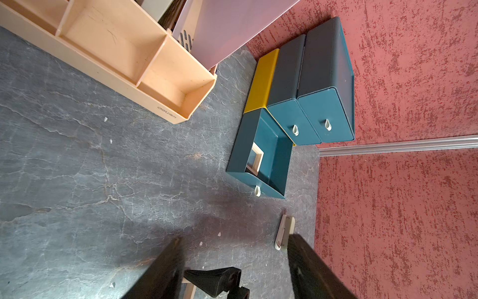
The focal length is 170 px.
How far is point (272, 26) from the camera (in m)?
0.464
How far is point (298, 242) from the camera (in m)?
0.085
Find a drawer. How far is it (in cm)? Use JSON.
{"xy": [321, 104], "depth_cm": 34.1}
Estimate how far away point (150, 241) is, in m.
0.265
